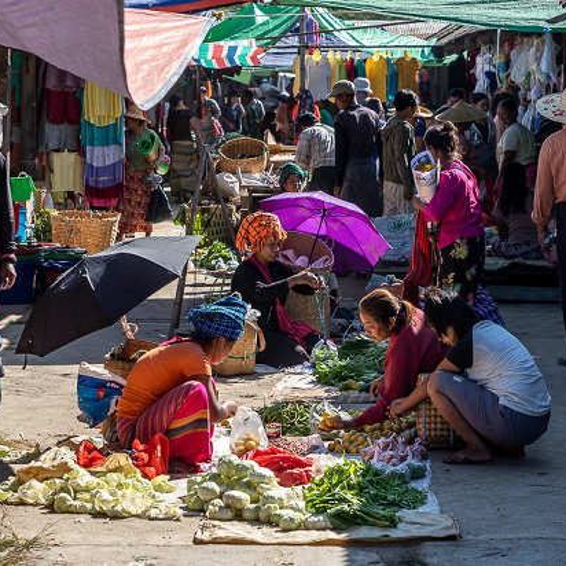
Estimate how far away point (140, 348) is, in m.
6.211
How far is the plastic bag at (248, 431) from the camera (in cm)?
575.8
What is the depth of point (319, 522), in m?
4.688
